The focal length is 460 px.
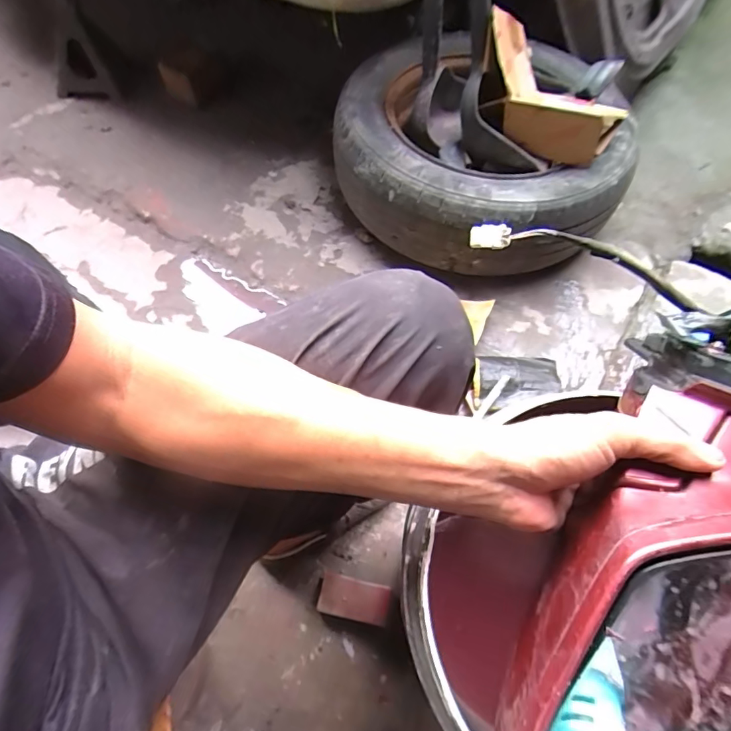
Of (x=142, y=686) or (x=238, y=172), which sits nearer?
(x=142, y=686)

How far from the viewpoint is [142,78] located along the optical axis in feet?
3.804

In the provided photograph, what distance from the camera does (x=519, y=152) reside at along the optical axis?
82.4 centimetres

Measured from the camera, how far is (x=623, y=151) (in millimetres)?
820

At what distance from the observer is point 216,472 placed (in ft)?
0.927

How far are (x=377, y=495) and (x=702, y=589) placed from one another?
179 millimetres

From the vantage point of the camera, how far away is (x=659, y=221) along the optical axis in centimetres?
103.6

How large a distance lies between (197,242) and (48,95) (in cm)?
66.6

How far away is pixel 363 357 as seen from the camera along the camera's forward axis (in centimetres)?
31.7

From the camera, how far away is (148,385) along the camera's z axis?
0.894 ft

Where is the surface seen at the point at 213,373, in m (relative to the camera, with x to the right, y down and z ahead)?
(-0.093, 0.005, 0.279)

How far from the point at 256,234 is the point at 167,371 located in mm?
750

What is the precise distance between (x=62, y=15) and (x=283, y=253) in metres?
0.801

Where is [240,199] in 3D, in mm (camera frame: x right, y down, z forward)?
(-277, -367, 1012)

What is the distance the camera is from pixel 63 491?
0.345 meters

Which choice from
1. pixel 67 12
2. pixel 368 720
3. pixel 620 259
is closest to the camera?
pixel 620 259

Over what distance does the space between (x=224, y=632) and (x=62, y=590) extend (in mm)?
405

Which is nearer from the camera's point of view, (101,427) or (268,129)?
(101,427)

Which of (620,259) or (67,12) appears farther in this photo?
(67,12)

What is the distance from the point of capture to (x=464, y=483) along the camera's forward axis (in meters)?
0.275

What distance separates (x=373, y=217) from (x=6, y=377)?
0.751 metres

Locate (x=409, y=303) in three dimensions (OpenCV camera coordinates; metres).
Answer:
(0.031, -0.044, 0.323)

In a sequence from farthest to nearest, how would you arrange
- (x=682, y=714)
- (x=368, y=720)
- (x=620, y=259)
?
(x=368, y=720) > (x=620, y=259) > (x=682, y=714)
